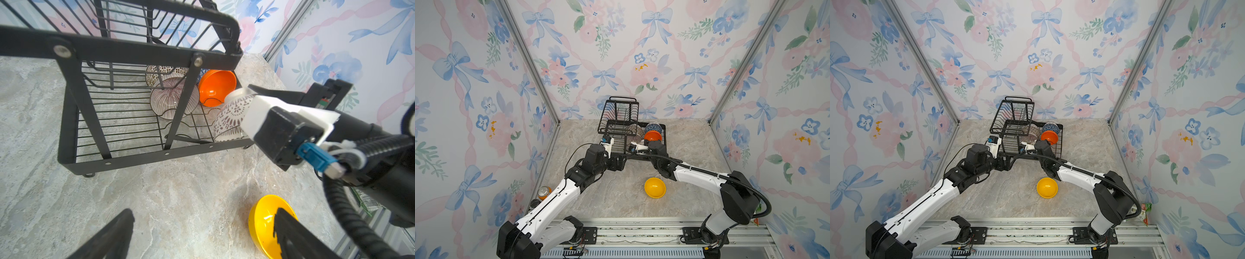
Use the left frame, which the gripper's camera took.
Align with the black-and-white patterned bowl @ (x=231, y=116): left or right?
I'm going with right.

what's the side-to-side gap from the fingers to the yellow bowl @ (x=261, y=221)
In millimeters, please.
Roughly 129 mm right for the yellow bowl @ (x=261, y=221).

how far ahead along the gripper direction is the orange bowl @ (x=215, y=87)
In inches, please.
14.6 in ahead.

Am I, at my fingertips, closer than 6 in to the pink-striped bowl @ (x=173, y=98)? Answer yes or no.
No

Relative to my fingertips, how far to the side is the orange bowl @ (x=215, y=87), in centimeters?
From here, 3.9 cm right.

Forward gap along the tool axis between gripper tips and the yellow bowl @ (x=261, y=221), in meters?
Close to 0.139 m.

